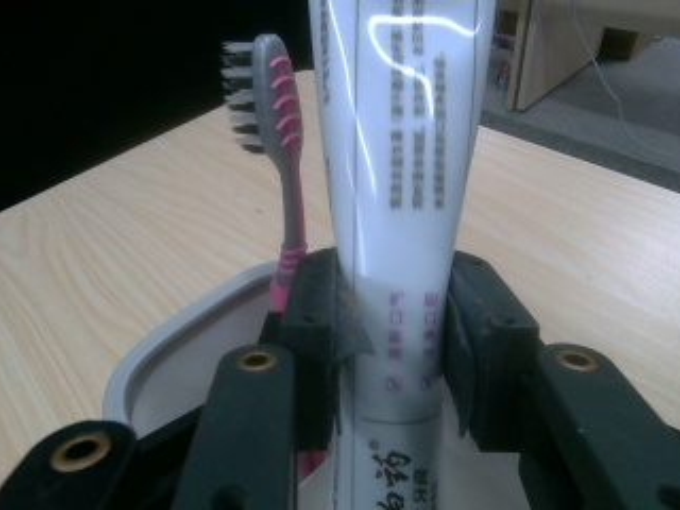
**Which is at a greater distance from the camera, point [474, 54] or point [670, 100]? Reply in plain English.**
It would be point [670, 100].

**If you stretched a string from point [7, 466] straight to point [549, 213], how long would it be? No need to be exact. Reply in plain English.**
Straight line: 14 in.

**From where the camera sits, does point [581, 137] lie nearer than point [474, 234]?**
Nope.

**Point [317, 151] closer than point [7, 466]?**
Nope.

**How far into the scene is point [549, 213], counting from the camera? No need to be exact. Reply in plain English.**
Depth: 13 in.

**Can you estimate how far point [581, 137] is from point [670, 100]? No need to be exact. Reply in plain English.**
Somewhere around 15 in.

